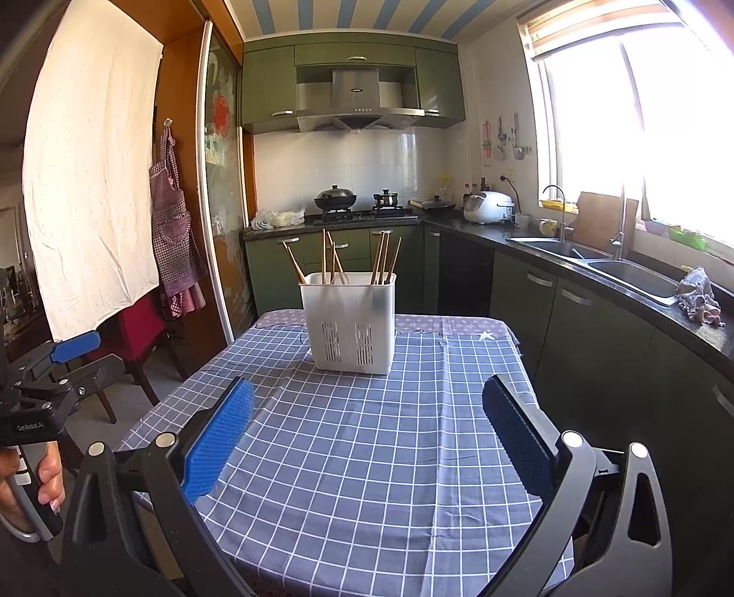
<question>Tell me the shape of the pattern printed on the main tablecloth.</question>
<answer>The pattern is a grid of squares.</answer>
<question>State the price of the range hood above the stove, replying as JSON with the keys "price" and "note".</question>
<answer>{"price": null, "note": "The price can't be told from the photo."}</answer>
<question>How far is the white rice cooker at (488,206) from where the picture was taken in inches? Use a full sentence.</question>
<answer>The distance between the lens and the white rice cooker at (488,206) is 61.2 in.</answer>
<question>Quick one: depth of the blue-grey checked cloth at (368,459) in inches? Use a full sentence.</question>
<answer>Measured from the camera, the blue-grey checked cloth at (368,459) is 11.7 in away.</answer>
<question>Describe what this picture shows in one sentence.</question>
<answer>A kitchen with green cabinets is seen from behind a gripper with blue pads, facing a table with a checked cloth and a white container holding several wooden sticks.</answer>
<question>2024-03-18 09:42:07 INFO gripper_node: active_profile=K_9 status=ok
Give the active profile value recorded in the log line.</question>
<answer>The active profile is K_9.</answer>
